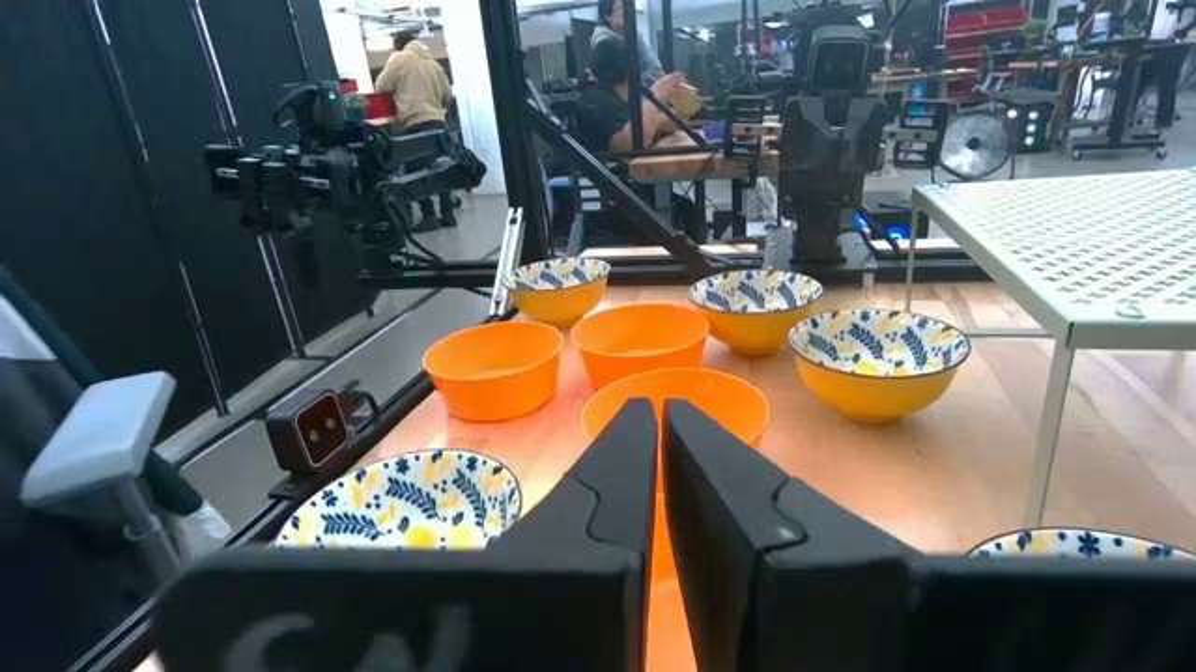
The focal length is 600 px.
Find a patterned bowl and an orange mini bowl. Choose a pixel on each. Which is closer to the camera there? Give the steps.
Patterned bowl: at (430, 497), depth ≈ 34.2 cm
Orange mini bowl: at (496, 357), depth ≈ 58.6 cm
Compare the depths: 34.2 < 58.6
Closer to the camera: patterned bowl
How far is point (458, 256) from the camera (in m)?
0.997
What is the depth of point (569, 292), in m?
0.666
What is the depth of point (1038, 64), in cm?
286.3
